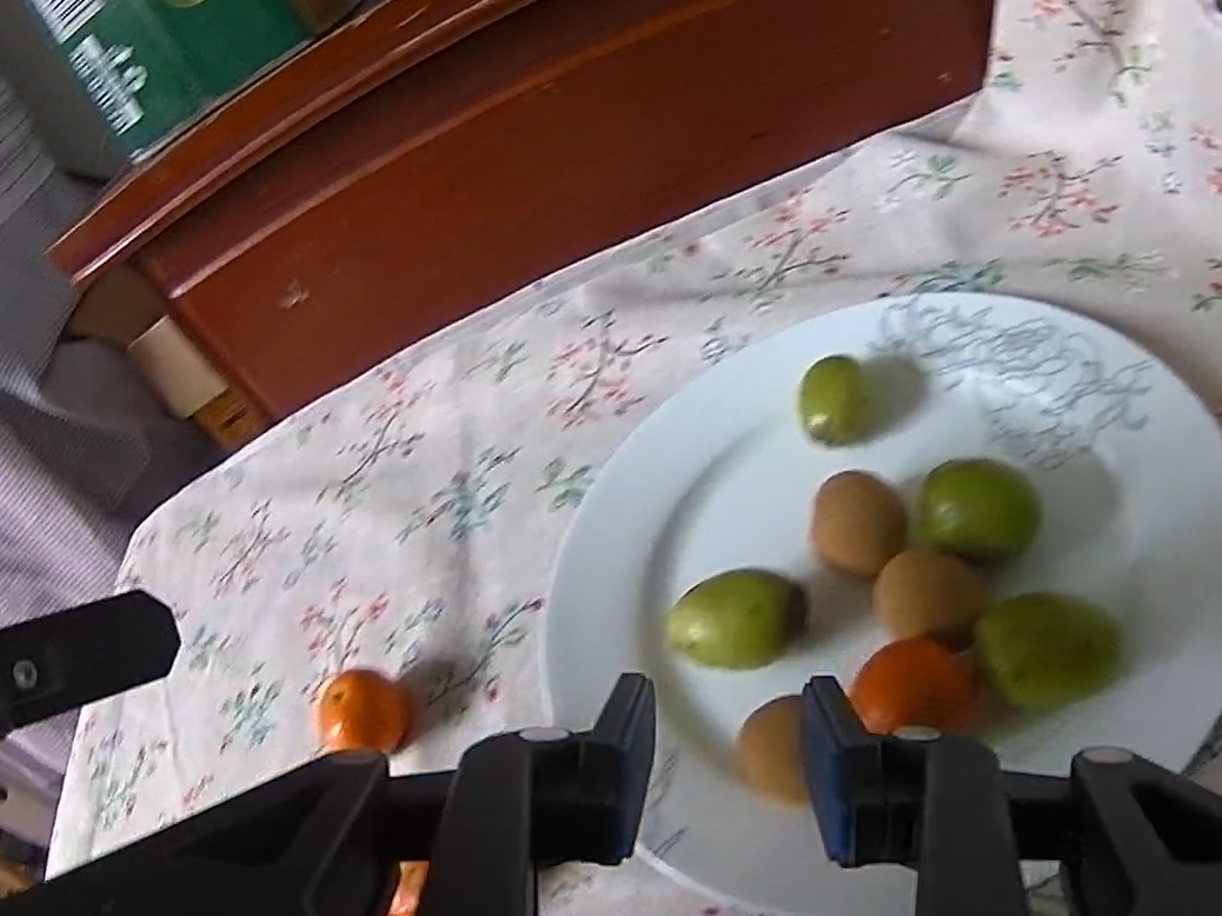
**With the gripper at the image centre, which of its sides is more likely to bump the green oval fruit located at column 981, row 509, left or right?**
right

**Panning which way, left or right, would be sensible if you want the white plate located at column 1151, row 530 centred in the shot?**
right

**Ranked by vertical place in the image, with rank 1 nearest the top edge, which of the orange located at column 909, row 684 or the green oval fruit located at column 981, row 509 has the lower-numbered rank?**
the green oval fruit

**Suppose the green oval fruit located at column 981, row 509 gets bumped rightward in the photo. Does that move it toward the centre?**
no

